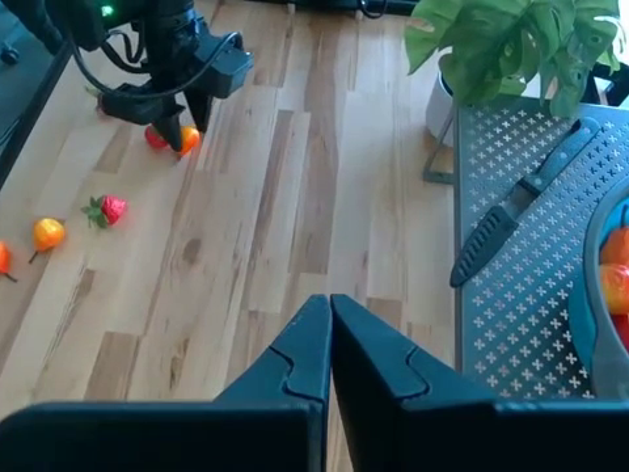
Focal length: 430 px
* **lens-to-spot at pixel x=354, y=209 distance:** 505 millimetres
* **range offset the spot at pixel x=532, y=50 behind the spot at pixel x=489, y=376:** 64 millimetres
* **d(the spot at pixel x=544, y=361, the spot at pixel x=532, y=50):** 246 millimetres
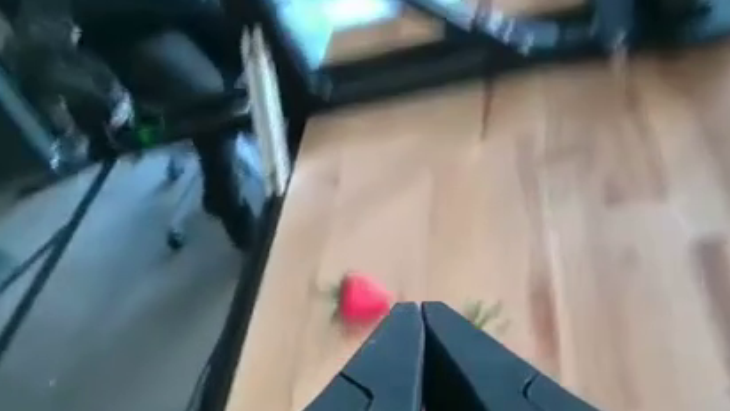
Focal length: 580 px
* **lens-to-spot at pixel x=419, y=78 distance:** 571 millimetres
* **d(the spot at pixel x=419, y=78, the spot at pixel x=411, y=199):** 152 millimetres
